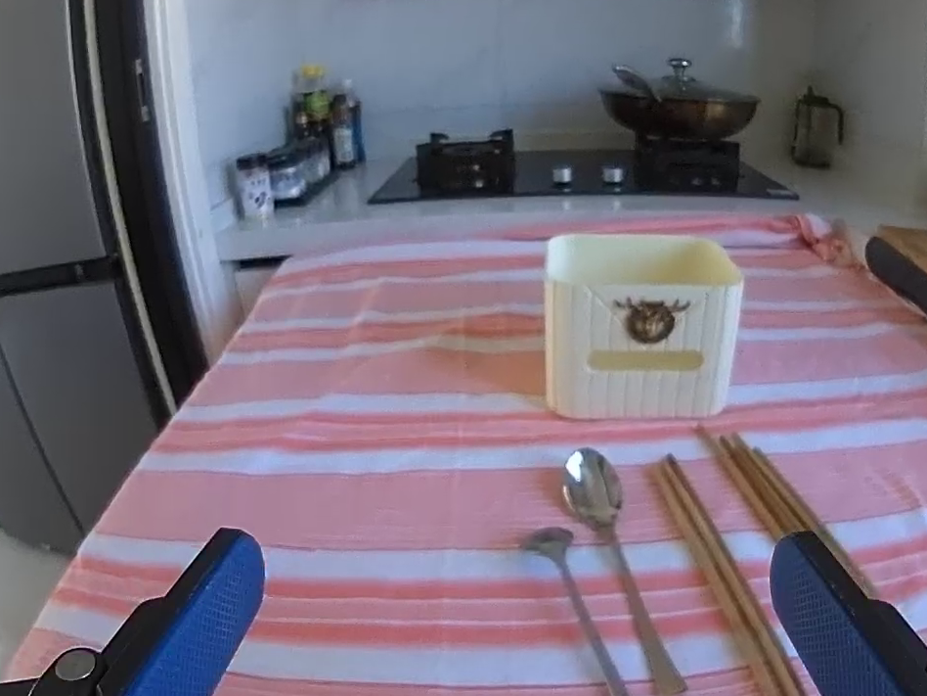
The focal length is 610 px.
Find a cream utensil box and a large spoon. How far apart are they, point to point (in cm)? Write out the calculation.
Cream utensil box: pixel (641, 313), depth: about 45.6 cm
Large spoon: pixel (593, 490), depth: about 41.0 cm
Difference in the image plane: about 13.3 cm
Depth difference = 45.6 - 41.0 = 4.6 cm
Distance = sqrt(difference in the image plane^2 + depth difference^2) = sqrt(13.3^2 + 4.6^2) = 14.1 cm
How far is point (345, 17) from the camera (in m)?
1.218
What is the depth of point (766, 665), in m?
0.286
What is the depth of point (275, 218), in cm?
95.2
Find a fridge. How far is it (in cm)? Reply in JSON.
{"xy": [38, 397], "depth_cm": 99.5}
